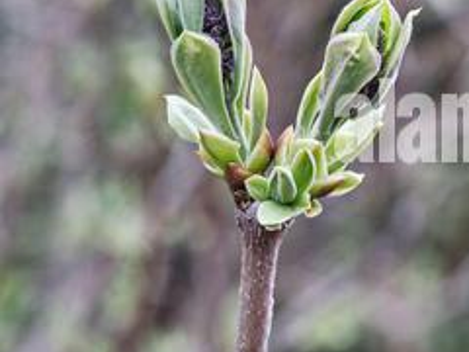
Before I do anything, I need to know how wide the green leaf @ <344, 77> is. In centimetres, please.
About 0.6 cm.

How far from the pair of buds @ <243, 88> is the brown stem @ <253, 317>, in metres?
It comes to 0.033 m.

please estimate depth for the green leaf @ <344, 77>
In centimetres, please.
Close to 25.1 cm.

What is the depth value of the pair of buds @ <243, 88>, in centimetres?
Maybe 25.3 cm.

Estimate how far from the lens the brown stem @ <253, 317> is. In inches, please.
9.6 in from the camera.

